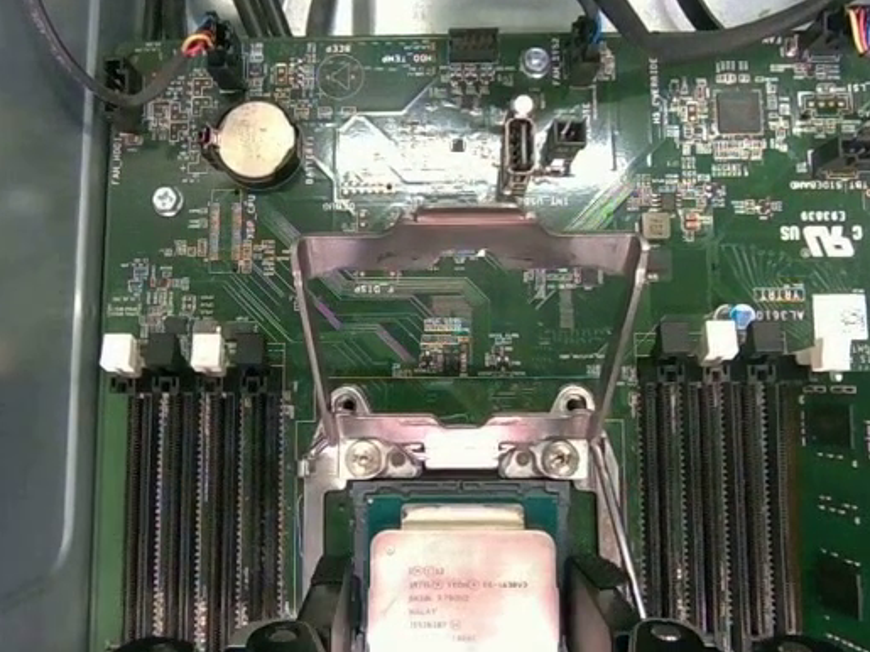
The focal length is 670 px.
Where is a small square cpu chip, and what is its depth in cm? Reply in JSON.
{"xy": [737, 105], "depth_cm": 17.0}
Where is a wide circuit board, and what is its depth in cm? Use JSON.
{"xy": [715, 157], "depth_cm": 16.9}
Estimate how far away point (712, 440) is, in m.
0.16
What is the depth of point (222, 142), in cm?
16.7
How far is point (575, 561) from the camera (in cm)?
14.9
